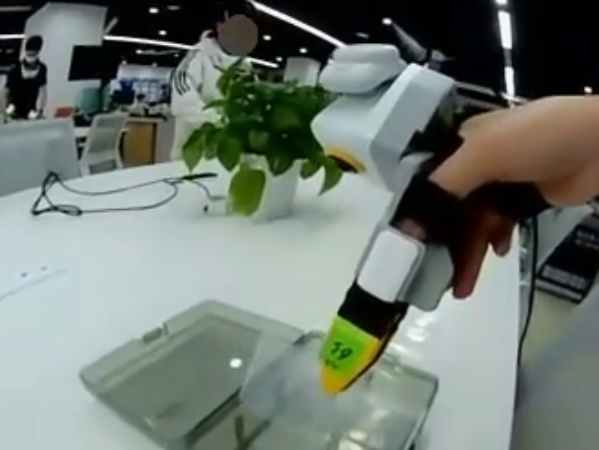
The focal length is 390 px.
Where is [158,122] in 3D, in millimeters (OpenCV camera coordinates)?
(-1810, -1362, 4578)

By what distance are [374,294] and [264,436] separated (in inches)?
6.04

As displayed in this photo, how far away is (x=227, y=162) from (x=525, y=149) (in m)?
0.607

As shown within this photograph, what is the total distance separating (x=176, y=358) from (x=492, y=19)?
16.500 feet

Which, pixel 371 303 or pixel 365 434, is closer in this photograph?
pixel 371 303

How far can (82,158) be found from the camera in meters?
2.421

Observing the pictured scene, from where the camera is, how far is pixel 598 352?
24.6cm

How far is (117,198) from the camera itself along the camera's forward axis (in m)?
0.835

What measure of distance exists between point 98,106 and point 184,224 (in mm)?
3361

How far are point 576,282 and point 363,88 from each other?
10.095ft

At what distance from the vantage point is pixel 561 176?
0.156 m

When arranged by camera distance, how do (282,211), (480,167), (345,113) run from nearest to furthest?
(480,167) → (345,113) → (282,211)

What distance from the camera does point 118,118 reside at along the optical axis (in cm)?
269.8

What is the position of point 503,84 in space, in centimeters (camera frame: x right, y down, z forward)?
(290.3, -226.8, 490.7)

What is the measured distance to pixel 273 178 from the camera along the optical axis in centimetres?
72.9

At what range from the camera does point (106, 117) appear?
8.242 ft

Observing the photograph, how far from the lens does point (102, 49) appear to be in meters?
3.129

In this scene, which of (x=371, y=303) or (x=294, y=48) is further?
(x=294, y=48)

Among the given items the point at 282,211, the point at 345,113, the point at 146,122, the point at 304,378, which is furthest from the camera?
the point at 146,122

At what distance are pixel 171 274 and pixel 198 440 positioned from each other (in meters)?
0.315

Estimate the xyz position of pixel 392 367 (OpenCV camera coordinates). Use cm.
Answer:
(7.2, 11.0, 27.6)

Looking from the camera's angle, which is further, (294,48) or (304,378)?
(294,48)

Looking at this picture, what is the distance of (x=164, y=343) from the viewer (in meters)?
0.307
